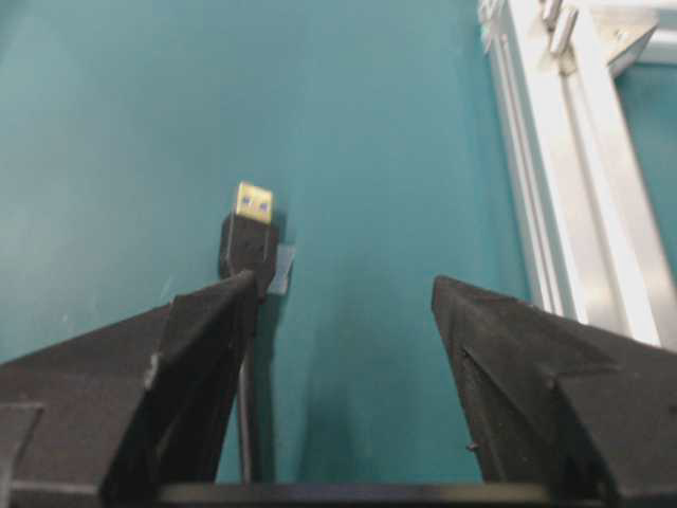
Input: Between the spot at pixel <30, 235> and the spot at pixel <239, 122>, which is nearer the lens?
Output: The spot at pixel <30, 235>
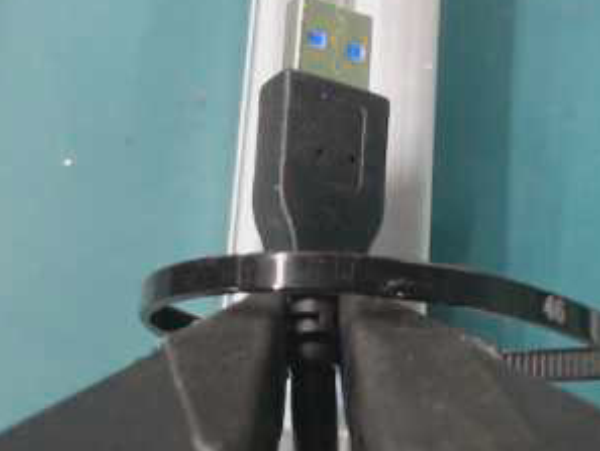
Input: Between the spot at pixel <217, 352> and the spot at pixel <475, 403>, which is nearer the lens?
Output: The spot at pixel <475, 403>
